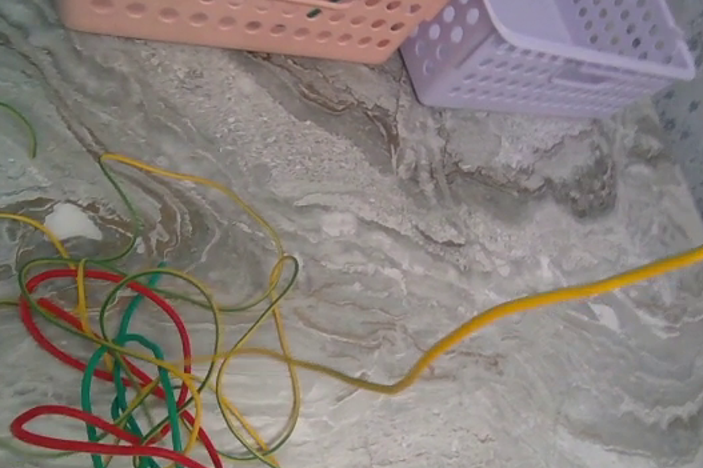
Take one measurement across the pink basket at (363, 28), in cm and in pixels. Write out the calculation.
Real span ≈ 18.7 cm
Opposite edges: (68, 28), (415, 28)
Span in the image = 415 - 68 = 347 px
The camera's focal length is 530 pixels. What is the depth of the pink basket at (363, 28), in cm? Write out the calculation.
Depth = focal length × real span / span in the image = 530 × 18.7 / 347 = 28.6 cm
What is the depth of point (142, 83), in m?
0.26
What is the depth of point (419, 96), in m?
0.36
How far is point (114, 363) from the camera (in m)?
0.21
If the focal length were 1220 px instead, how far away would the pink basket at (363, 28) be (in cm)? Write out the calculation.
Depth = focal length × real span / span in the image = 1220 × 18.7 / 347 = 65.7 cm
